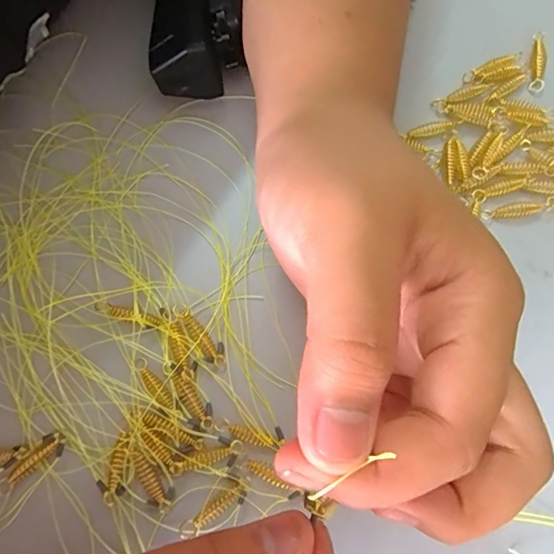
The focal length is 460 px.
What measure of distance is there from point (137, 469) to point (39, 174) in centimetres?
14.3

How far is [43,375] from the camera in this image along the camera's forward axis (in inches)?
7.81

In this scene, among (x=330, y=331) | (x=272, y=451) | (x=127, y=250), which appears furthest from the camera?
(x=127, y=250)

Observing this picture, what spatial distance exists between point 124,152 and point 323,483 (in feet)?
0.599

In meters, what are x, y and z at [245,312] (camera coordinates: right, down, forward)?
(-0.014, 0.016, 0.207)

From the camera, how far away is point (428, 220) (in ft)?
0.383

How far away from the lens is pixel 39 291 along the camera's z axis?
206 millimetres

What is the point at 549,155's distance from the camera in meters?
0.221

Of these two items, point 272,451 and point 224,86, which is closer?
point 272,451

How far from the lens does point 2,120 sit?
0.750 feet

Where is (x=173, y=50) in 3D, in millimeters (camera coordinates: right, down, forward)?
(-45, -98, 199)

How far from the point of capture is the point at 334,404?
0.099 metres

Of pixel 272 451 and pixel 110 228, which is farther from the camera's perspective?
pixel 110 228

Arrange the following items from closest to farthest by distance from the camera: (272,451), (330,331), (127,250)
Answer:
(330,331), (272,451), (127,250)

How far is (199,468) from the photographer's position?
186 mm

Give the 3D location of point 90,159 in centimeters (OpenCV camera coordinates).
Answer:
(-9.0, -5.7, 22.2)

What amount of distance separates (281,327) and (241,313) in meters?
0.019

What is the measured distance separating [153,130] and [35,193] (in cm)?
6.3

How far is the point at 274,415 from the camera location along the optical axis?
196 mm

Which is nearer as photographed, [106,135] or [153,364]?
[153,364]

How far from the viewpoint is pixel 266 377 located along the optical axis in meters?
0.200

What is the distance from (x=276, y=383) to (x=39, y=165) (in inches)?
5.99

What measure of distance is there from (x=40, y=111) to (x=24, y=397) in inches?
5.39
